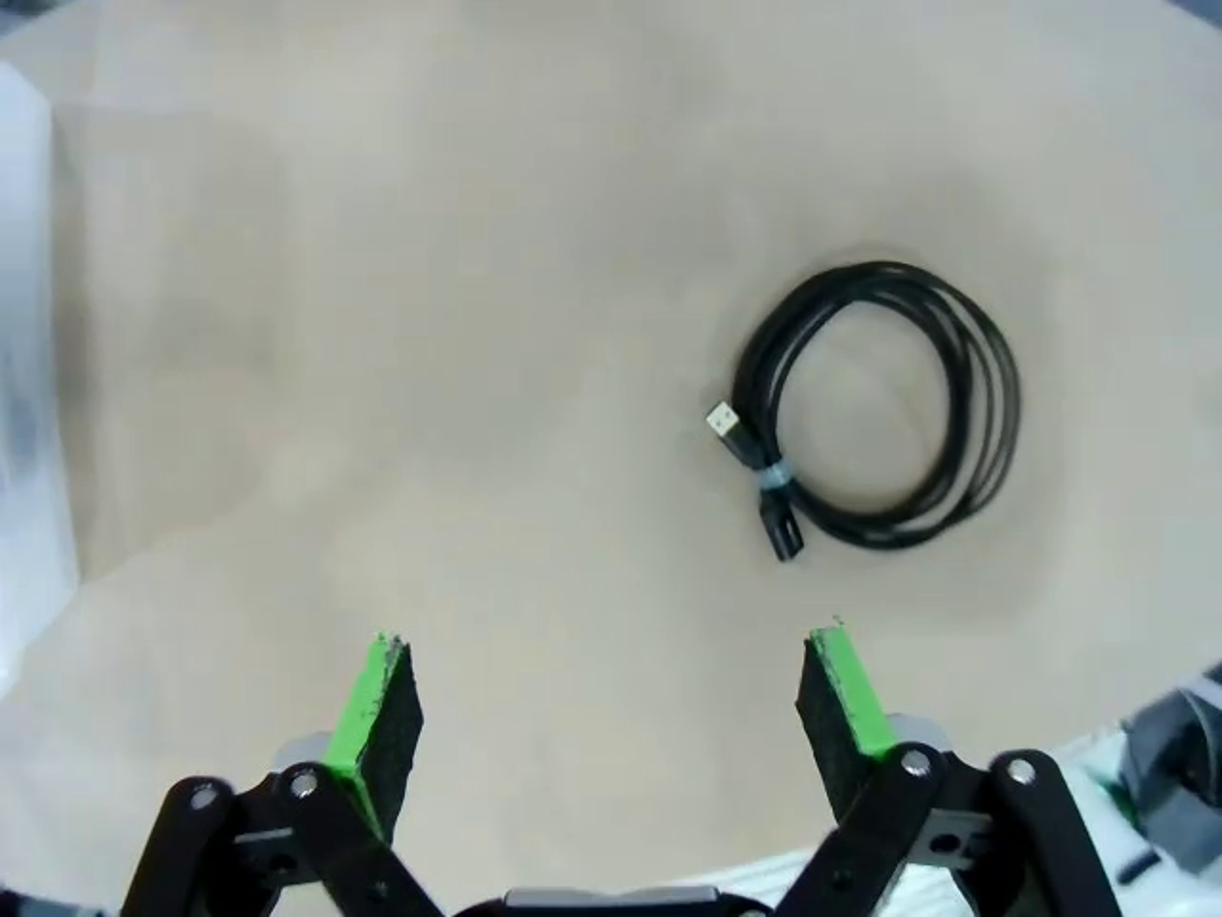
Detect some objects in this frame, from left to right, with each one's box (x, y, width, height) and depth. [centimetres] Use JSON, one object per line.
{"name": "white box", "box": [0, 63, 78, 630], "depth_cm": 29.6}
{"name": "black USB cable", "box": [706, 262, 316, 300], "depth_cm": 37.3}

